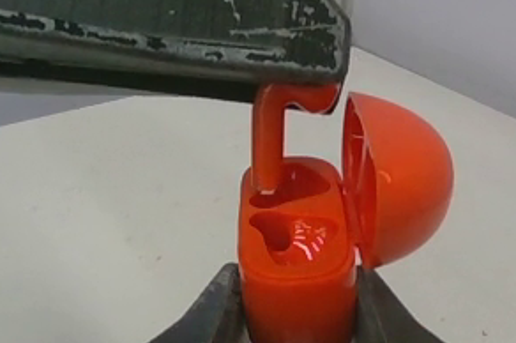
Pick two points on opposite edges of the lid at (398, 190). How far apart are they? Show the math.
Actual span ≈ 2.7 cm
Edge pixels: (398, 106), (398, 257)
Span in the image = 257 − 106 = 151 px
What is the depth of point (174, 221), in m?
0.551
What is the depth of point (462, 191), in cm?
60.4
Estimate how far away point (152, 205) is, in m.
0.569
